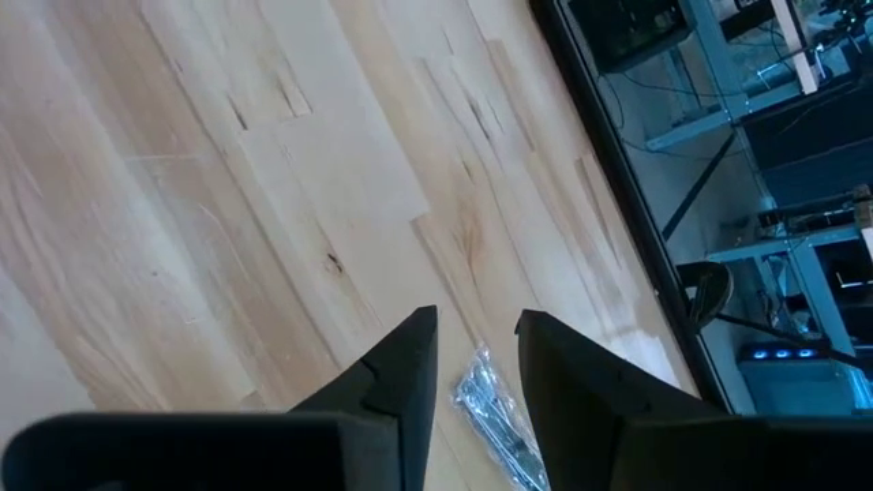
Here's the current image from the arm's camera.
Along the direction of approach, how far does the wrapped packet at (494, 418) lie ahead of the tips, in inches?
4.2 inches more.
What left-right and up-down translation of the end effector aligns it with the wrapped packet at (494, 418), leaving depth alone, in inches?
Correction is 0.8 inches to the right and 4.9 inches down.
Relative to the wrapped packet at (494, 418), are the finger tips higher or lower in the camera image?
In the camera image, the finger tips appear higher than the wrapped packet at (494, 418).
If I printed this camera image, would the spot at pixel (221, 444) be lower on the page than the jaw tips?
Yes.
